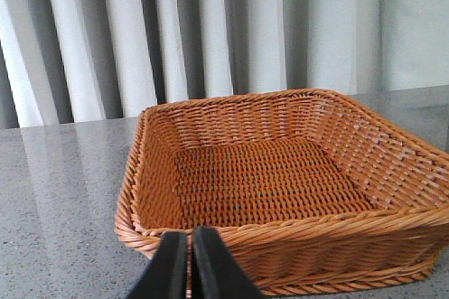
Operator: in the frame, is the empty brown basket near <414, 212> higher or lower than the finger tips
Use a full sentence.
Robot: In the frame, the empty brown basket near <414, 212> appears higher than the finger tips.
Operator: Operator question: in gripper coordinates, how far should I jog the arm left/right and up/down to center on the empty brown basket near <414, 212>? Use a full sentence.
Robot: It's 0.125 meters right and 0.051 meters down in the gripper's frame.
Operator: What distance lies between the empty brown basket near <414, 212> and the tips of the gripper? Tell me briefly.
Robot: It measures 0.184 meters.
